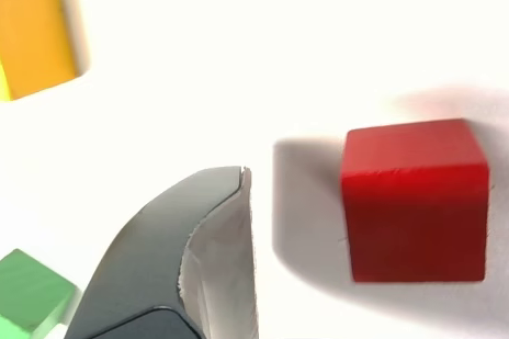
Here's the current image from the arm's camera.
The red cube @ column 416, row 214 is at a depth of 121 mm.
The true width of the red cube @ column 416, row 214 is 39 mm.
